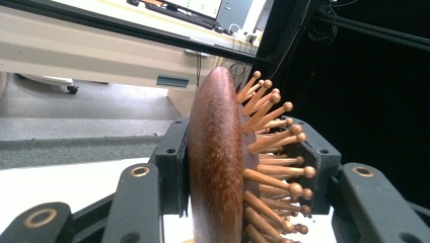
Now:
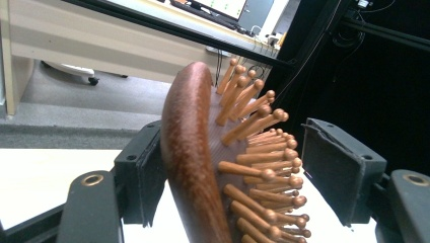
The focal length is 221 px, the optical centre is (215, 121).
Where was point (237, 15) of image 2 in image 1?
[215, 14]
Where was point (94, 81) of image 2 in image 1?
[74, 89]
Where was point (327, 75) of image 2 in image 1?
[305, 69]
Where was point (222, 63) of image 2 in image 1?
[202, 63]
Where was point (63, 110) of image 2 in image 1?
[41, 122]
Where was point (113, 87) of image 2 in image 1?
[93, 95]
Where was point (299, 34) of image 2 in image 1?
[275, 31]
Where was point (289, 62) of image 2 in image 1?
[268, 58]
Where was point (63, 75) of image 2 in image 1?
[40, 86]
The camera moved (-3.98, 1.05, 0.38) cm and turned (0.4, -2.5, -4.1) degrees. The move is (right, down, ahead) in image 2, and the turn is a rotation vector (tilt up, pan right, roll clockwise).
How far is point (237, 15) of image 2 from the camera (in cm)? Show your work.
Match in image 1: (215, 14)
Lens distortion: small
Corrected for the turn = (215, 14) rotated by (-0.4, 2.5, 4.1) degrees = (232, 16)
Disparity in x = 232 − 237 = -5 px, too small to triangulate
Depth by eye ≈ 159.1 cm
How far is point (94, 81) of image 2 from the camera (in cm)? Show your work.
Match in image 1: (74, 89)
Lens distortion: small
Corrected for the turn = (74, 89) rotated by (-0.4, 2.5, 4.1) degrees = (90, 82)
Disparity in x = 90 − 94 = -4 px, too small to triangulate
Depth by eye ≈ 160.1 cm
